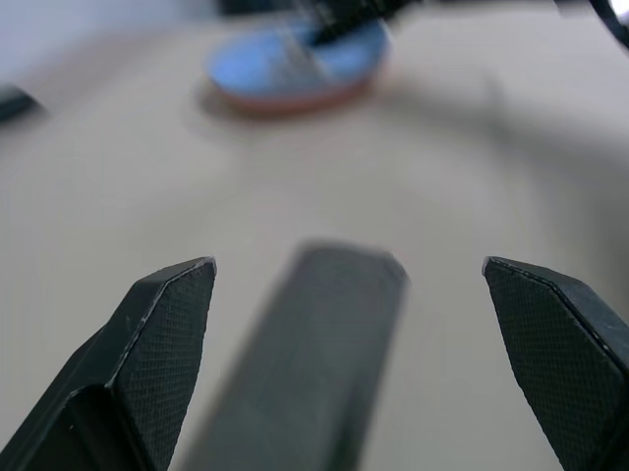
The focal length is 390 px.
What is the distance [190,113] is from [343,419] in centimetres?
34.5

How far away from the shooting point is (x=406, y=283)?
0.20m

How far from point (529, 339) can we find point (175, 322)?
0.07 meters

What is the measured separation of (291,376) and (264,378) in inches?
0.48

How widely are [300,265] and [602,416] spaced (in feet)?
0.56

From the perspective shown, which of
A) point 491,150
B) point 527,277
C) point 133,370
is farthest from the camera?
point 491,150

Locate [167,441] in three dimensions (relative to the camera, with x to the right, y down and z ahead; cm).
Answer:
(-2.6, 3.7, 6.9)

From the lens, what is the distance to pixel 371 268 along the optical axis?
0.21 meters

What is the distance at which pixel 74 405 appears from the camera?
0.179 ft

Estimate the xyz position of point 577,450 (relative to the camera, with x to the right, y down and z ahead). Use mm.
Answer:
(45, 37, 66)

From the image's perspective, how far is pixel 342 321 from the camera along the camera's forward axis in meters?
0.19

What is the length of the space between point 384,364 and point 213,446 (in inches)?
3.08

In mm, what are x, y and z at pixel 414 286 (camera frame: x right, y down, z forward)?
(52, 25, 200)

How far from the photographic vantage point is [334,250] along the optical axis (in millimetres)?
227

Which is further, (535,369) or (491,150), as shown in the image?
(491,150)

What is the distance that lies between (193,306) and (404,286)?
0.446 feet

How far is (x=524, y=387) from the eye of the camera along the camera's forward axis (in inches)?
3.25

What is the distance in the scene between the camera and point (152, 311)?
6.8 cm

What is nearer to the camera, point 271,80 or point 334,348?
point 334,348

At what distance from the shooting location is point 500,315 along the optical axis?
0.311ft

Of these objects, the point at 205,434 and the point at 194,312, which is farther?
the point at 205,434

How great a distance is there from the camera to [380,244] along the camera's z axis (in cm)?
22.6

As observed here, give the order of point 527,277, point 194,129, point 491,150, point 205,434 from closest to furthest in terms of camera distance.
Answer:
point 527,277, point 205,434, point 491,150, point 194,129
